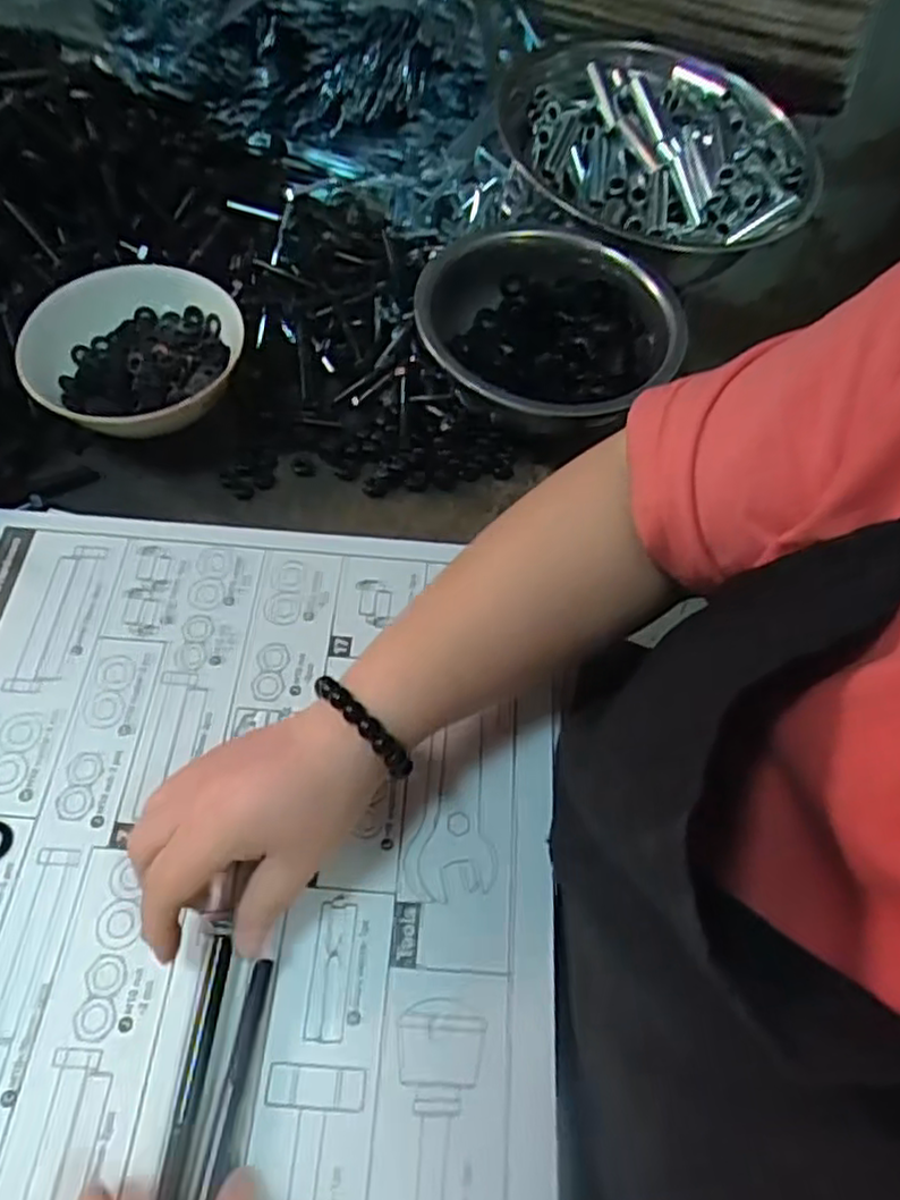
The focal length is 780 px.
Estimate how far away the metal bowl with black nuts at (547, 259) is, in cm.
53.1
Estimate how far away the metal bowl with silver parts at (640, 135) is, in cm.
61.2
